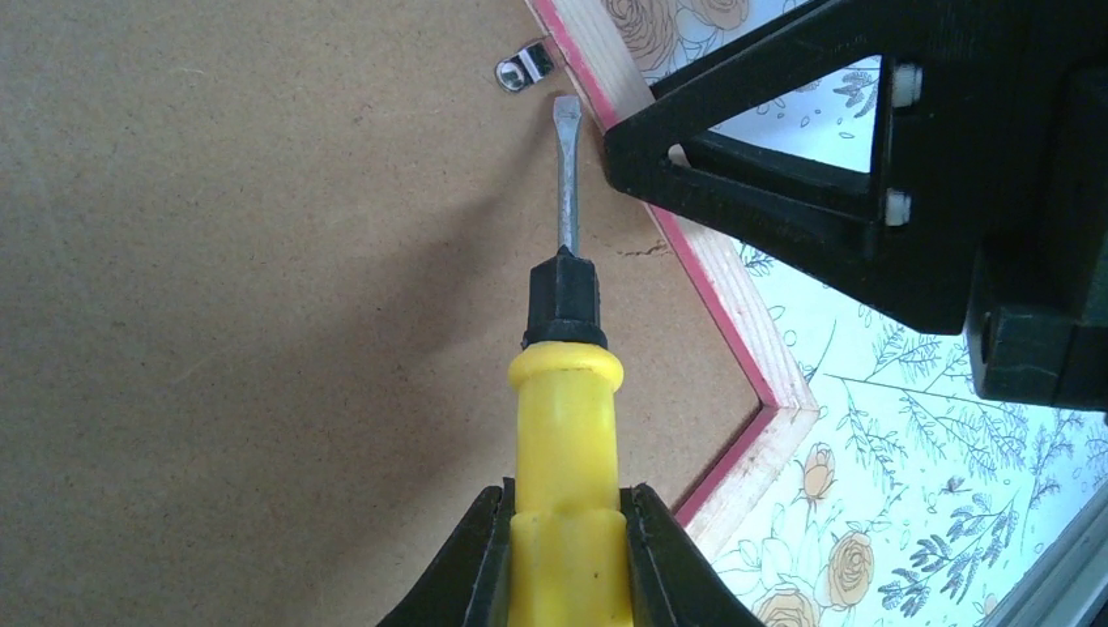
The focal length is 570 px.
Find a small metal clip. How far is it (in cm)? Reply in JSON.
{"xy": [524, 68], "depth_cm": 12.9}
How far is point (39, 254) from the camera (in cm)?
8.6
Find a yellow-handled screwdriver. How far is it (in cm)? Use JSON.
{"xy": [571, 581], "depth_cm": 7.0}
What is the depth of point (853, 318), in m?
0.21
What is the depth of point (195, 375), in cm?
9.5
